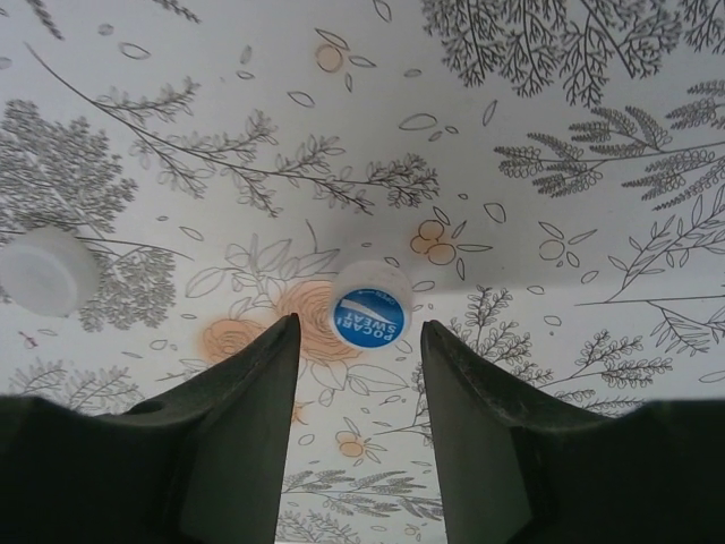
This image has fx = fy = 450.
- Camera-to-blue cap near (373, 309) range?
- Looks like 0.151 m.
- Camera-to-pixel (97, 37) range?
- About 0.131 m.
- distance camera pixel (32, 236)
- Maybe 0.160 m.
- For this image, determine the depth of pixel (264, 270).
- Somewhere near 0.164 m.
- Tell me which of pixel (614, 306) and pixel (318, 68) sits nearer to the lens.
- It's pixel (318, 68).
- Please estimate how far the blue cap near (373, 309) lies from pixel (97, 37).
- Around 0.118 m, point to point.
